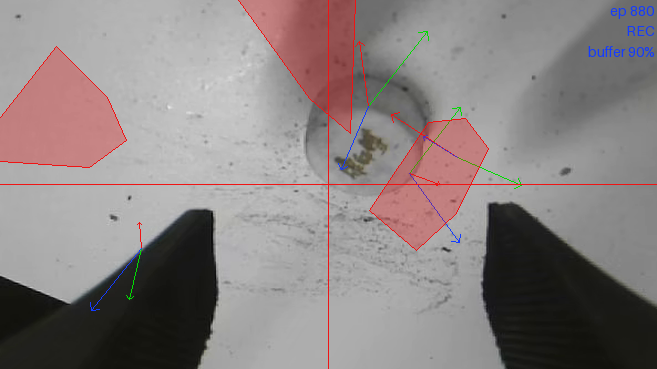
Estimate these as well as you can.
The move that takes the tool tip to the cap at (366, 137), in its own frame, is 0.004 metres right, 0.020 metres up and 0.016 metres forward.
